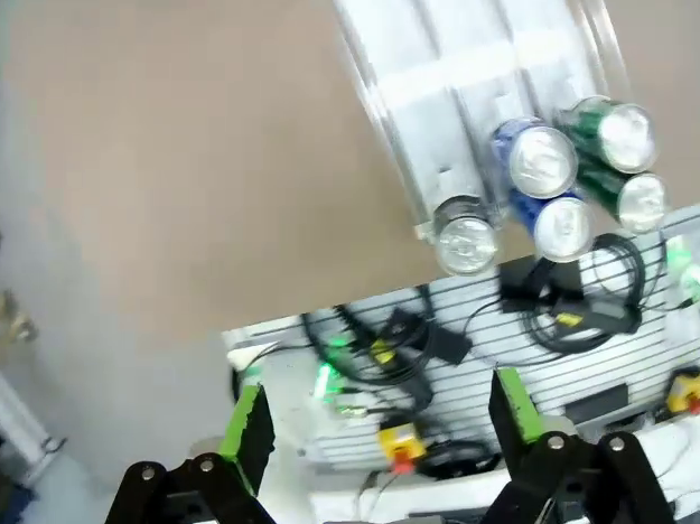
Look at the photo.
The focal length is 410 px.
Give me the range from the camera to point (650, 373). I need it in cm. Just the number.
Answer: 65.5
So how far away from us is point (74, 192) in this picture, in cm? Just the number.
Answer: 49.9
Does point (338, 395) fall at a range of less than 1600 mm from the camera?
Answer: yes
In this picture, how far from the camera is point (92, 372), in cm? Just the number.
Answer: 212.8
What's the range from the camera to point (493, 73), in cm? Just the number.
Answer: 35.5
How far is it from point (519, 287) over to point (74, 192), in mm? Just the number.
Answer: 691
